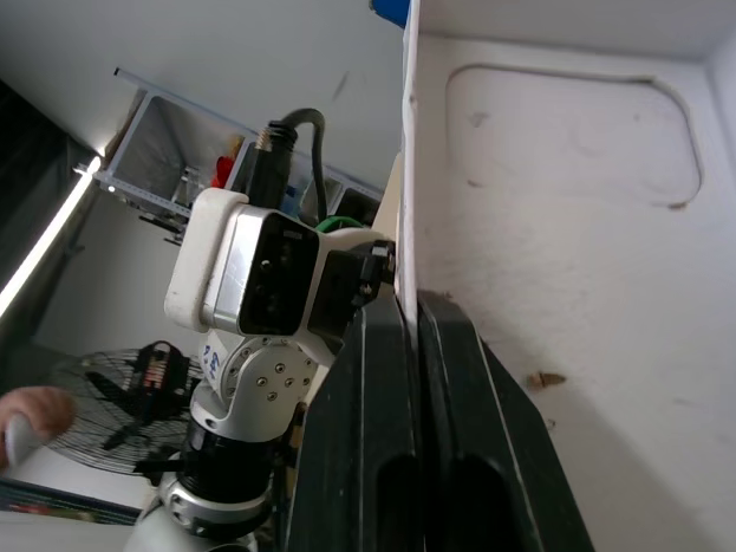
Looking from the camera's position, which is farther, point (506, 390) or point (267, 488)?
point (267, 488)

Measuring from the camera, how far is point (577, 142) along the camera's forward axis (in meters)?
0.159

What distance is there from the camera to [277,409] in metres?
0.259

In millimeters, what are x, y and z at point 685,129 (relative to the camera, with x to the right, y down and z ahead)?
(114, -52, 166)

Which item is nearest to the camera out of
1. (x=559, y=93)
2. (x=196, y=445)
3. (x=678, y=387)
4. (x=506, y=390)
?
(x=506, y=390)

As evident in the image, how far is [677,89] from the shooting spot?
0.170m

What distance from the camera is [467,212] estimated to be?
14.2 cm

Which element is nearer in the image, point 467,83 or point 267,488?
point 467,83

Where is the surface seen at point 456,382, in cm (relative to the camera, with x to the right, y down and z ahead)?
(1.2, 1.5, 6.5)

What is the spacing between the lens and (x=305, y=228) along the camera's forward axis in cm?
19.9

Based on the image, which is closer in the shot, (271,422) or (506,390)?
(506,390)

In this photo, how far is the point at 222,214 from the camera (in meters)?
0.181

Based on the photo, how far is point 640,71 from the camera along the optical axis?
0.562ft

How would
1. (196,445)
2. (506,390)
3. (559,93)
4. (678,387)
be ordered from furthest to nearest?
1. (196,445)
2. (559,93)
3. (678,387)
4. (506,390)

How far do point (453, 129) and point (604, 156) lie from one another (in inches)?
2.09

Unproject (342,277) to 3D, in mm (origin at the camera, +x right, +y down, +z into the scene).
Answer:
(-12, 1, 210)

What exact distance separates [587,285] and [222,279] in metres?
0.129

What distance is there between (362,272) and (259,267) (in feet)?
0.149

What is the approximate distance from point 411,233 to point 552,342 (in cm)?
5.8

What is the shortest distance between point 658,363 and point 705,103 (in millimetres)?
107

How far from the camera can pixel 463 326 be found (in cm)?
7.4

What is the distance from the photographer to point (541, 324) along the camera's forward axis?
0.127 metres

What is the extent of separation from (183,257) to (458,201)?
4.41 inches
